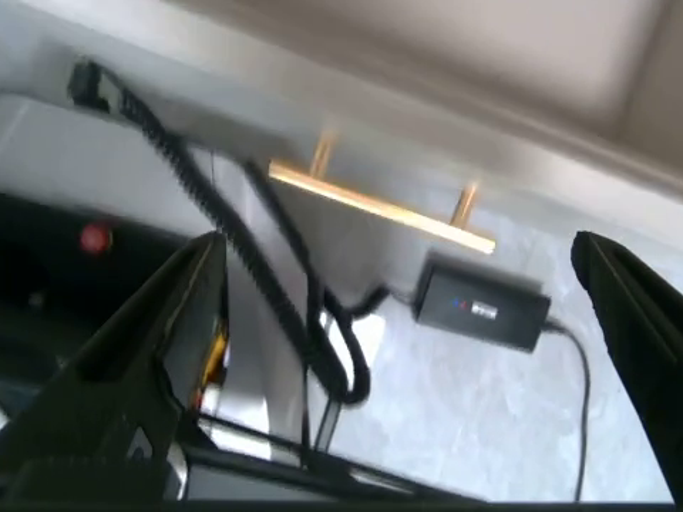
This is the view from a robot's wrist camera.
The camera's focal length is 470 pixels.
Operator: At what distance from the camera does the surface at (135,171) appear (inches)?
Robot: The surface at (135,171) sits about 21.0 inches away.
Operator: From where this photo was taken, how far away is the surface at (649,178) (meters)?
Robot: Approximately 0.210 meters.
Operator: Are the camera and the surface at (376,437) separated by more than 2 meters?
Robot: no
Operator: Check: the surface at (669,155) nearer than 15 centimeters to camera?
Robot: no
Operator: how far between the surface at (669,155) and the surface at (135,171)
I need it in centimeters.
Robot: Roughly 50.9 centimeters in a straight line.
